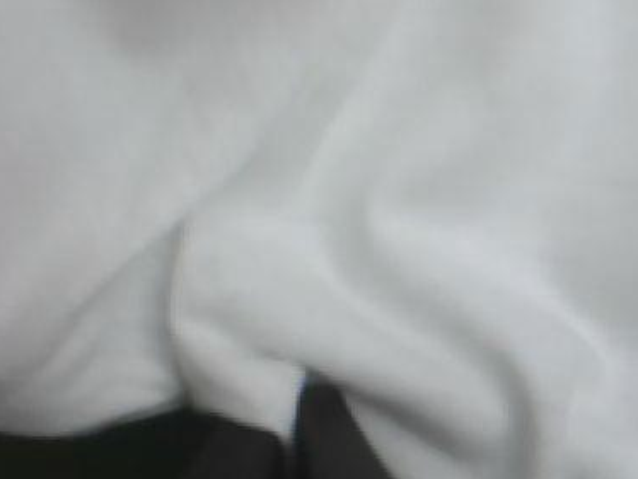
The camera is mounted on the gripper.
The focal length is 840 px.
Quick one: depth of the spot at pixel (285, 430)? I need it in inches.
Around 4.1 inches
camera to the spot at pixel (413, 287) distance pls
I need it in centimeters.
Around 11.8 centimeters
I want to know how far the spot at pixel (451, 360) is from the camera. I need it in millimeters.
Around 121 millimeters
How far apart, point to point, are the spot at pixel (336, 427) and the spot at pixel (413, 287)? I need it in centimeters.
Around 2.5 centimeters
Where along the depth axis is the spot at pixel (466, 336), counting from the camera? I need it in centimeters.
Around 12.0 centimeters
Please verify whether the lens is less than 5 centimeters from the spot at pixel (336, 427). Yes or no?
No
